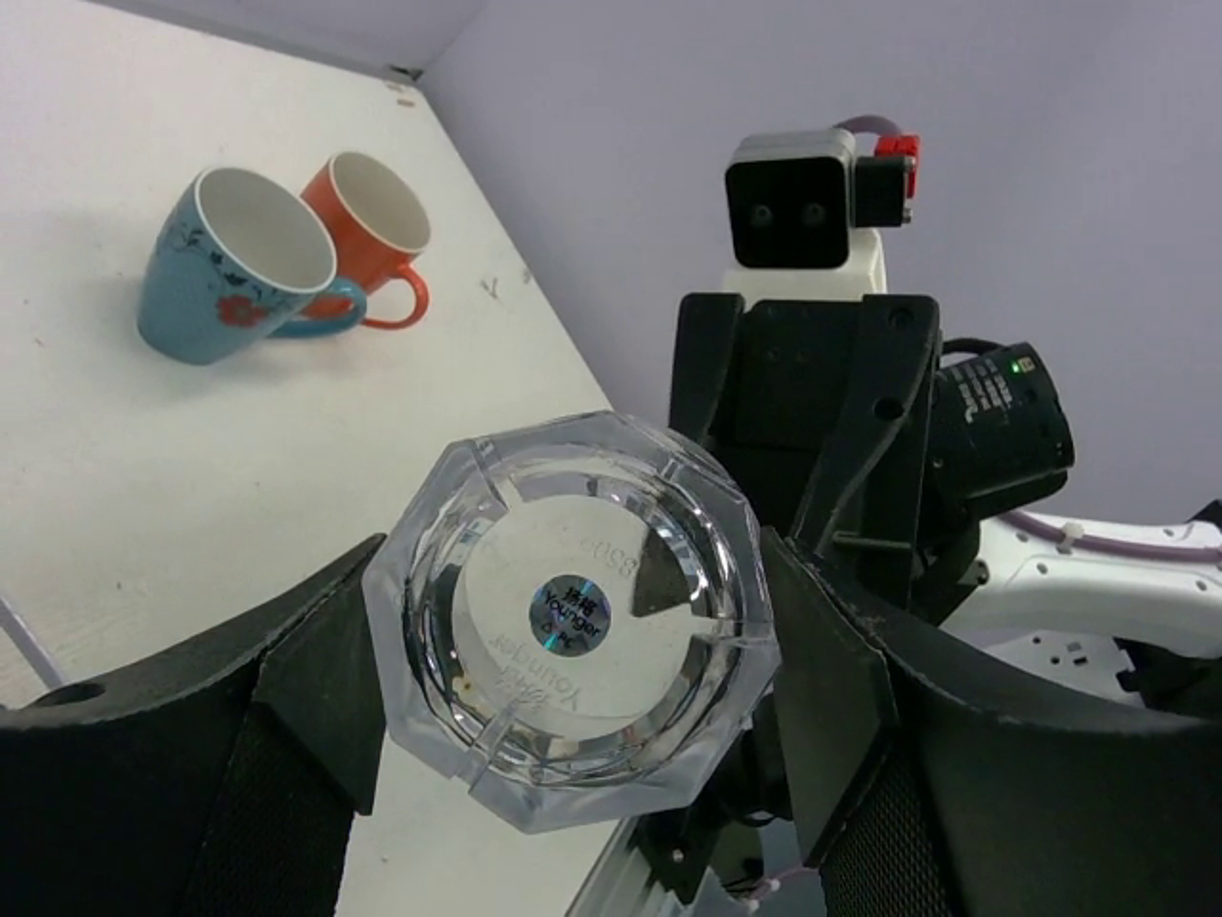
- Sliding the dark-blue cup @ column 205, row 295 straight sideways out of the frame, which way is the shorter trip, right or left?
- Left.
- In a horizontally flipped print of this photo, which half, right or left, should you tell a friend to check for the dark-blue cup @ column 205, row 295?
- Right.
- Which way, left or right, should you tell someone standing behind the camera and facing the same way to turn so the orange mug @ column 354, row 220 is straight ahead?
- Left.
